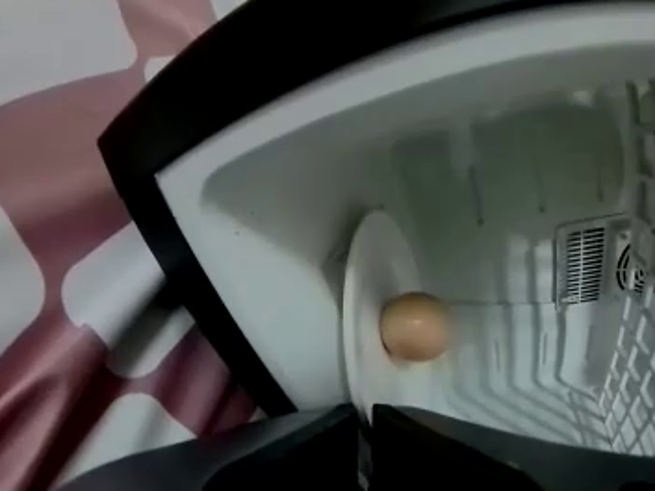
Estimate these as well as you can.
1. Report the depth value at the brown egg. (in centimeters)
Roughly 13.6 cm.
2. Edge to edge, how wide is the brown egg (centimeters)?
Roughly 3.4 cm.
